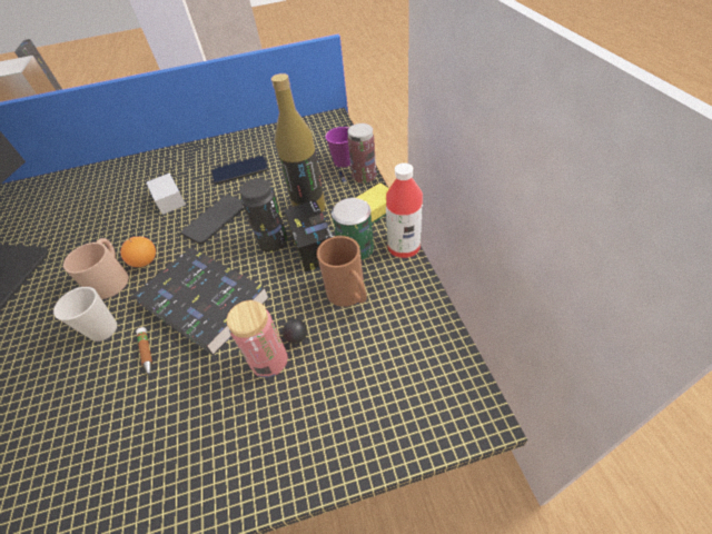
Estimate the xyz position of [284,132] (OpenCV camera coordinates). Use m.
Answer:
(-0.137, -0.256, 0.772)

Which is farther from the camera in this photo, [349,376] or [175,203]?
[175,203]

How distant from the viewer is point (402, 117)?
257.2cm

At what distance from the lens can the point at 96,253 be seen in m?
0.821

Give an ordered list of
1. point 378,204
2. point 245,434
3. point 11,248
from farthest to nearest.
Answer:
point 11,248
point 378,204
point 245,434

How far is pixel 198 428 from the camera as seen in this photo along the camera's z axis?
2.038 feet

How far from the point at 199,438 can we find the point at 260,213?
400 mm

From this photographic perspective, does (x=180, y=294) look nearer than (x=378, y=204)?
Yes

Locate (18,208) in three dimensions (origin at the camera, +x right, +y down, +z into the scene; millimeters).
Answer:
(-874, -151, 1045)

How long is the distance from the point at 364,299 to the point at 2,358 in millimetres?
672

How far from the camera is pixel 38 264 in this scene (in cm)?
89.1

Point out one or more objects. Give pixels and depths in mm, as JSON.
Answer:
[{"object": "cup", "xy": [91, 319], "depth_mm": 700}, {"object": "bottle", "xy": [404, 214], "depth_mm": 727}, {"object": "box", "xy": [307, 231], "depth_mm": 783}]

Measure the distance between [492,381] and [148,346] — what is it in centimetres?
58.9

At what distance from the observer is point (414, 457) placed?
56.6 centimetres

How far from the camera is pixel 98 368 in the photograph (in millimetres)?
708

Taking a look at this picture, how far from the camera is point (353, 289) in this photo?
0.719 metres

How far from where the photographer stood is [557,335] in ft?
2.681

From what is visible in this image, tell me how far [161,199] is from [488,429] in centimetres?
84.4
